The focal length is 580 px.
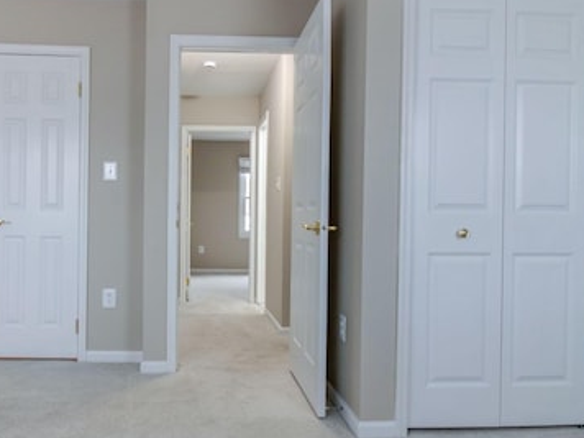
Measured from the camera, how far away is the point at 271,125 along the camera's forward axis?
5.65m

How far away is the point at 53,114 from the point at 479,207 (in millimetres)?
2625

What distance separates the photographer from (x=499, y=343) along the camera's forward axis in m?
2.70

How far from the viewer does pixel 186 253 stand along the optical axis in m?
6.52

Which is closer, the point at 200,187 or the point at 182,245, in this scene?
the point at 182,245

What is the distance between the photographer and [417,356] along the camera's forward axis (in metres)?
2.62

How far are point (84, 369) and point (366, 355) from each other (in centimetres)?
185

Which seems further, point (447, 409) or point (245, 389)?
point (245, 389)

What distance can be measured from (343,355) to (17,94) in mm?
2604

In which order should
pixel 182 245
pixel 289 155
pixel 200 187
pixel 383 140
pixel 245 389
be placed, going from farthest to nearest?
pixel 200 187 > pixel 182 245 > pixel 289 155 > pixel 245 389 > pixel 383 140

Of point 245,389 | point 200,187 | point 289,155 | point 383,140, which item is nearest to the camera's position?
point 383,140

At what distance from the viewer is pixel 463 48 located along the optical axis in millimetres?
2684

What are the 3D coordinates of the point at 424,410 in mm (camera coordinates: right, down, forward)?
(569, 843, 2634)

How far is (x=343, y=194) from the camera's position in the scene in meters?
2.91

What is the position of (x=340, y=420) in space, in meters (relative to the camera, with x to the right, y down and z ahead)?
(0.22, 0.94, 2.75)

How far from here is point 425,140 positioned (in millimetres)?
2637

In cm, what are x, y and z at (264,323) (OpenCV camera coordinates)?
(-26, 96, 531)

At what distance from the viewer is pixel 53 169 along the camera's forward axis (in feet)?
12.0

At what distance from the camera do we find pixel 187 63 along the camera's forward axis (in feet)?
16.5

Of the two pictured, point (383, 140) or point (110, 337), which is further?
point (110, 337)

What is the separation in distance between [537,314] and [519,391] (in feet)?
1.16

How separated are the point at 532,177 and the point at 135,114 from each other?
2.36m

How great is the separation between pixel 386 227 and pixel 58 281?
223 cm
